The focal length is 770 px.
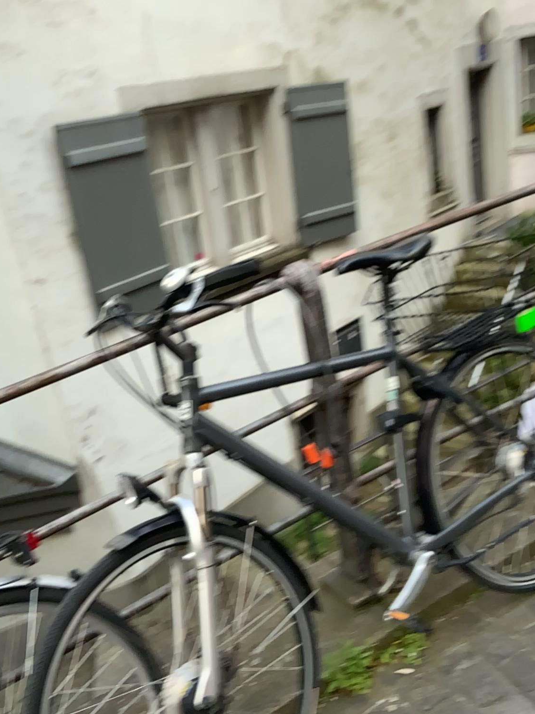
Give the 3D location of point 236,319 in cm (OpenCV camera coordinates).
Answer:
(-7, -9, 184)

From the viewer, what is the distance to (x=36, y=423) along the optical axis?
457cm

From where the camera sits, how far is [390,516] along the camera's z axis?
6.77 ft

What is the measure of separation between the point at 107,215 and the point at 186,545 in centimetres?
333

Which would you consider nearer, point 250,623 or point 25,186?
point 250,623

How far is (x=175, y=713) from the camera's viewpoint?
1.67m

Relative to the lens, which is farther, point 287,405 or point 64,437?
point 64,437

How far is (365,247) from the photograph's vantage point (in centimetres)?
193

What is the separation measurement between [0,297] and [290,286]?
3.03m

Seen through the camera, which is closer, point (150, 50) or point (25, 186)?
point (25, 186)

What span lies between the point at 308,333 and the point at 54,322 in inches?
113

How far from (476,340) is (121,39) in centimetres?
344

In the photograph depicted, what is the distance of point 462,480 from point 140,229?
10.2 ft

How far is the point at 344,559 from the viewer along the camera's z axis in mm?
2125

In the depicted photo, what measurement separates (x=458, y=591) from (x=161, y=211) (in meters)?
3.40

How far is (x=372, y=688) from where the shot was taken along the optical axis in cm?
190

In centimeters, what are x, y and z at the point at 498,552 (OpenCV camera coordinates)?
(67, 56, 223)

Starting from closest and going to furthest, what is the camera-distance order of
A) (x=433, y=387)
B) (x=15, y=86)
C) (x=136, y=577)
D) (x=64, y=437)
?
(x=136, y=577) → (x=433, y=387) → (x=15, y=86) → (x=64, y=437)

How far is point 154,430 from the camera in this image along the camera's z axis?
464 centimetres

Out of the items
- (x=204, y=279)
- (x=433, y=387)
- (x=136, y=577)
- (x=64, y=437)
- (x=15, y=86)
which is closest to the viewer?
(x=204, y=279)

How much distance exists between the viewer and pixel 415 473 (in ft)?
6.38

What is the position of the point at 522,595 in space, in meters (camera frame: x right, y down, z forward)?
(0.70, 0.65, 2.11)

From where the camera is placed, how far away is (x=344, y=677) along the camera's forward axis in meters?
1.92
